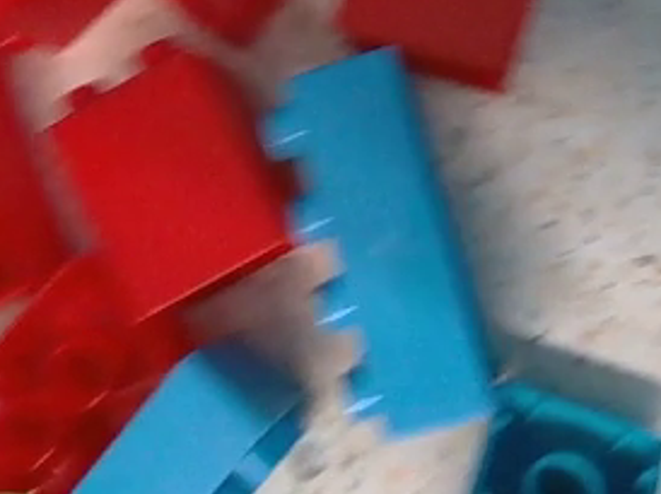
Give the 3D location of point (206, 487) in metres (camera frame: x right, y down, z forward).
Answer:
(-0.021, 0.041, 0.165)

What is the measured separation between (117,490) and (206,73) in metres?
0.074

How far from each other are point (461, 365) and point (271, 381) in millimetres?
42

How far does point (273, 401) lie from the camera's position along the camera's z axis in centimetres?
17.3

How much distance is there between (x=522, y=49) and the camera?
0.597 ft

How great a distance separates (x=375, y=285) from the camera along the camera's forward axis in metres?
0.158

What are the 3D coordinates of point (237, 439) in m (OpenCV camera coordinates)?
(-0.016, 0.033, 0.164)

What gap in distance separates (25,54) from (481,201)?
0.331ft

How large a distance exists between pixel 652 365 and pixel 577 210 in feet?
0.107

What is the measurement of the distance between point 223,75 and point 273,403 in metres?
0.060

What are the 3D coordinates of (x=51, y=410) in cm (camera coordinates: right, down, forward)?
(-5.2, 3.1, 18.0)

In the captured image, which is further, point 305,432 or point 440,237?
point 305,432

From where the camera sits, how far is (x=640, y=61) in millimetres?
178

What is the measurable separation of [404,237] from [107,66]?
8.0 centimetres

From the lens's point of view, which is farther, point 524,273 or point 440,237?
point 524,273

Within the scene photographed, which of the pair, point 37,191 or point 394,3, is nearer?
point 394,3

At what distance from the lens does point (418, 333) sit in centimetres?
15.7

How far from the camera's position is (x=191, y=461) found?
165 mm

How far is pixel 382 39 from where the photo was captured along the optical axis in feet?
0.517

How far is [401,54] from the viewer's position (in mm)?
160

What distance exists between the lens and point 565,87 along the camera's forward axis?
0.181m
